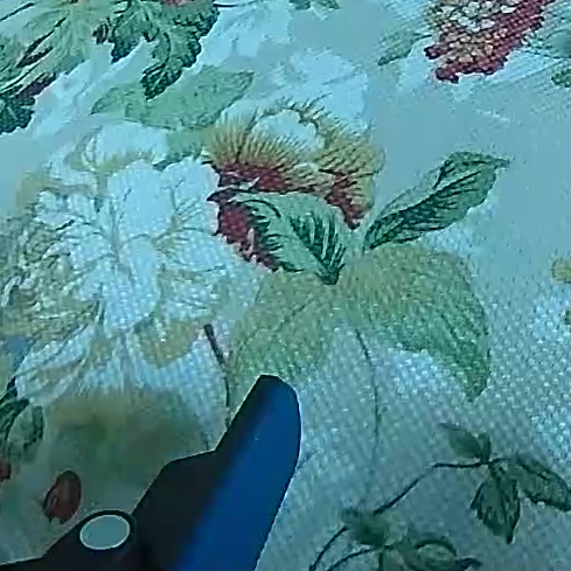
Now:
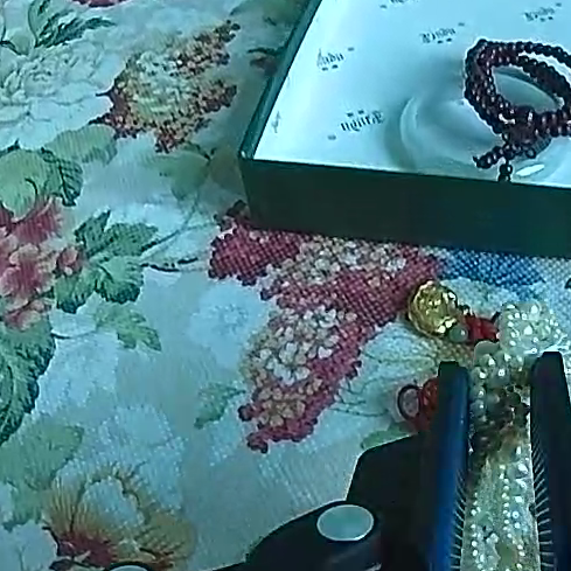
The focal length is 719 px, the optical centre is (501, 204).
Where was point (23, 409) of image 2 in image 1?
[182, 64]
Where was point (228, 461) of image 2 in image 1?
[416, 91]
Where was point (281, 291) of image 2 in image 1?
out of view
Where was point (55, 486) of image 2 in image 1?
[219, 123]
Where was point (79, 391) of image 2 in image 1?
[248, 45]
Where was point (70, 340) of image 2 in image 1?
[236, 7]
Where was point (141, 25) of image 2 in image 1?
out of view
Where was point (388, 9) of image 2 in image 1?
out of view
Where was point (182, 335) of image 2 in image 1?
out of view
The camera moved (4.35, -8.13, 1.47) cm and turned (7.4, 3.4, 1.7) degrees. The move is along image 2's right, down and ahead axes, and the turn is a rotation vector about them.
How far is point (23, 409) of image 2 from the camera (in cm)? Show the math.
Match in image 1: (182, 64)
Lens distortion: too large to triangulate
Depth by eye ~ 19.1 cm
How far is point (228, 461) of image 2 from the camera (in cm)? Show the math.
Match in image 1: (416, 91)
Lens distortion: too large to triangulate
Depth by eye ~ 19.2 cm
